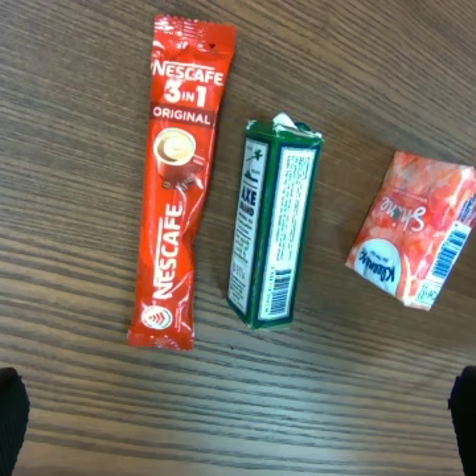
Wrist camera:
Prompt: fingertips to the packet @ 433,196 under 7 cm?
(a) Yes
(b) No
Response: (b) No

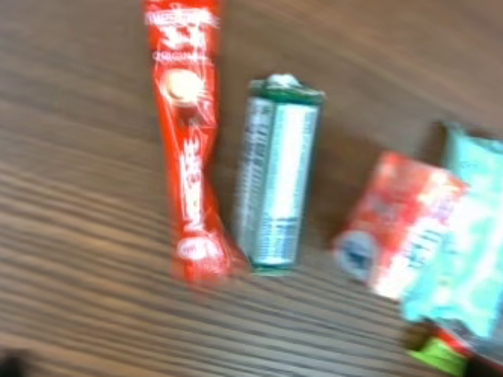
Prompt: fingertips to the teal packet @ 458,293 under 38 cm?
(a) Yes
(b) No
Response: (a) Yes

